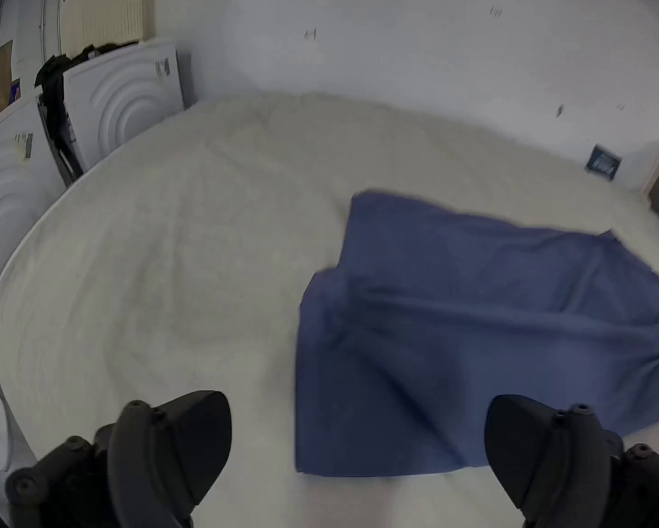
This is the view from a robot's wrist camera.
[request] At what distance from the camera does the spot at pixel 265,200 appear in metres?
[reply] 0.344 meters.
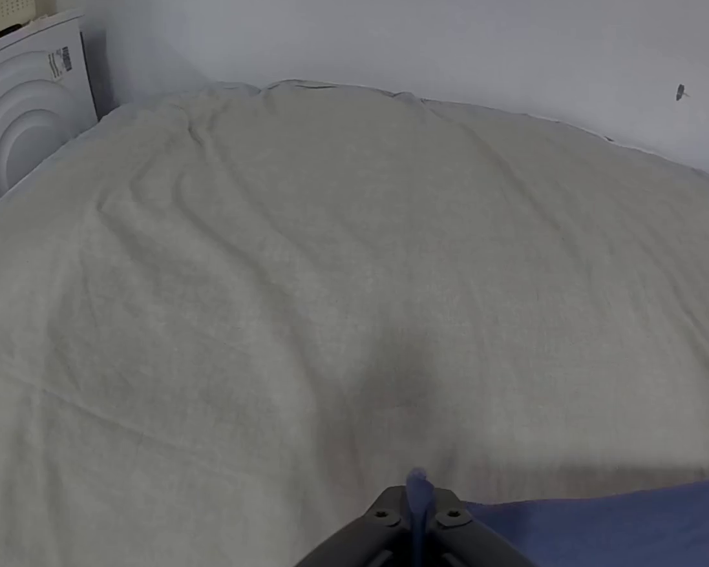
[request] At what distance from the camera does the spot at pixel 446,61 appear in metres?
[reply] 0.746 meters.
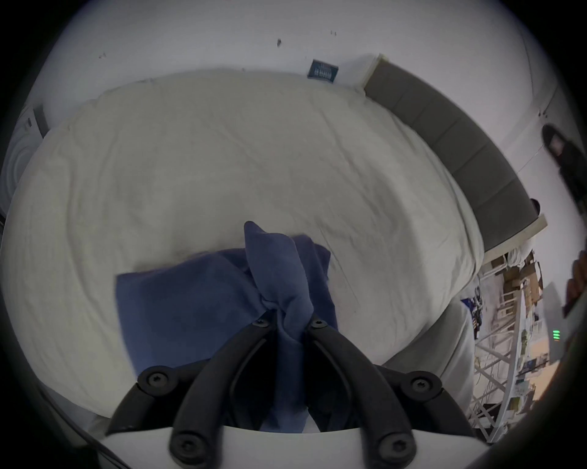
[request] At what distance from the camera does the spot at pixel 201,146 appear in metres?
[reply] 0.255 meters.
